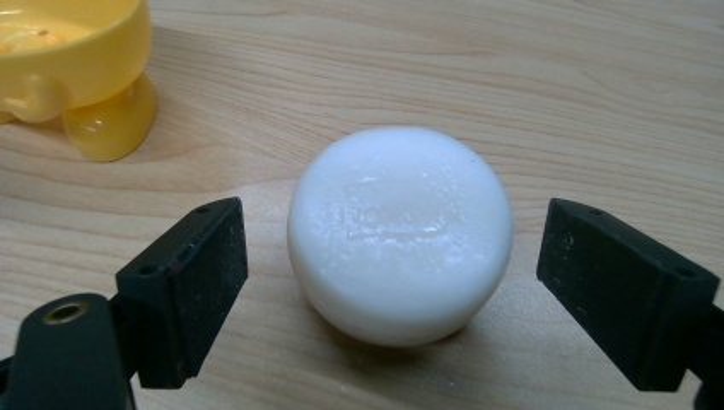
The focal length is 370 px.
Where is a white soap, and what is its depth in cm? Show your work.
Location: (400, 226)
Edges: (287, 236), (511, 236)
Apparent span = 511 - 287 = 224 px
True span ≈ 6.2 cm
Distance = focal length · true span / apparent span = 370 · 6.2 / 224 = 10.2 cm
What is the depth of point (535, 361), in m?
0.12
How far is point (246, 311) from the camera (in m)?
0.12
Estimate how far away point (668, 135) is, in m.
0.17
